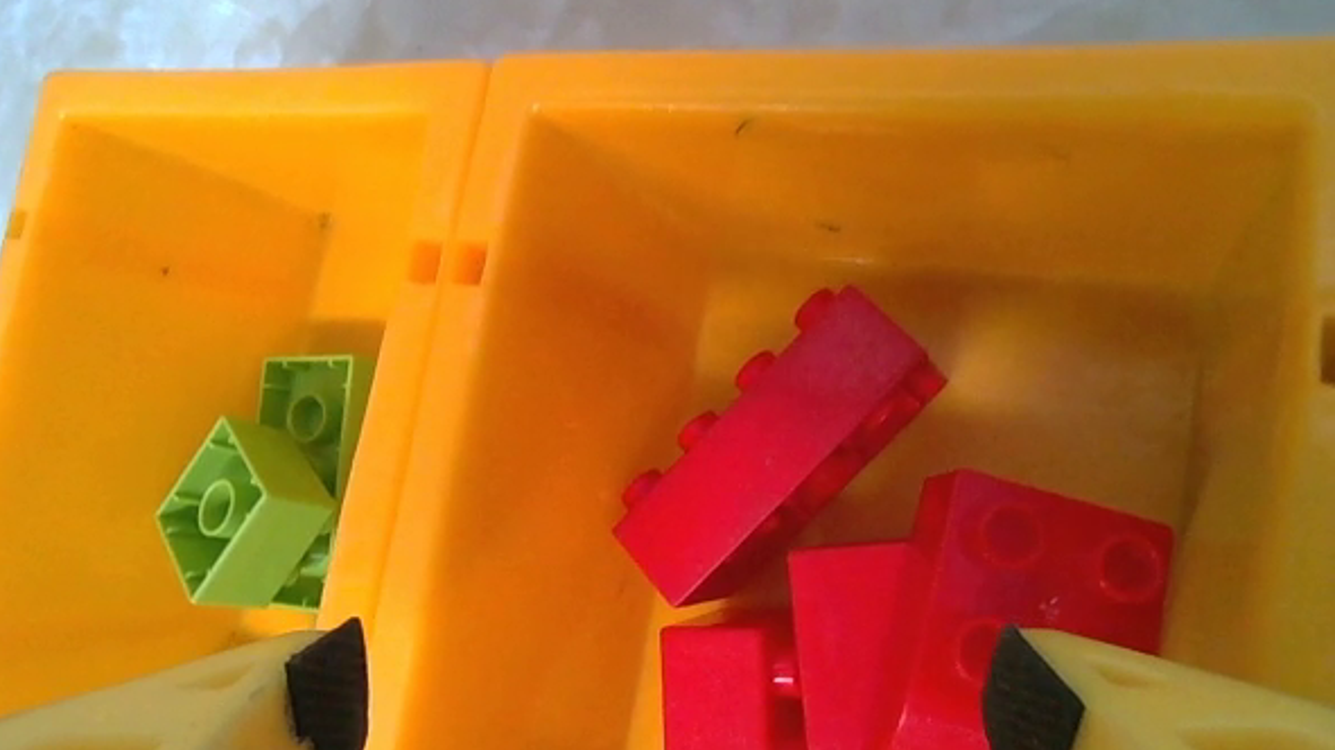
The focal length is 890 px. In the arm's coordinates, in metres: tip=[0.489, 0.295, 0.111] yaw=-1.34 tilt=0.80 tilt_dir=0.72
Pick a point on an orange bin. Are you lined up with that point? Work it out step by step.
Orange bin: at (893, 172)
Going straight down, the gripper lands at: (829, 629)
Error right in the picture ~ 0.020 m
Error up in the picture ~ 0.068 m
Picture right, in the arm's axes = (cos(yaw), sin(yaw)) = (cos(-1.34), sin(-1.34)) = (0.229, -0.973)
Picture up, in the arm's axes = (-sin(yaw), cos(yaw)) = (0.973, 0.229)
Move = error right * picture right + error up * picture up = 0.020 * (0.229, -0.973) + 0.068 * (0.973, 0.229) = (0.071, -0.004) m
Goal = tip + move = (0.489, 0.295) + (0.071, -0.004) = (0.560, 0.291) m
Distance to move = sqrt(0.071**2 + (-0.004)**2) = 0.071 m
Lined up (within 0.02 m)? 0.071 >= 0.02, so no
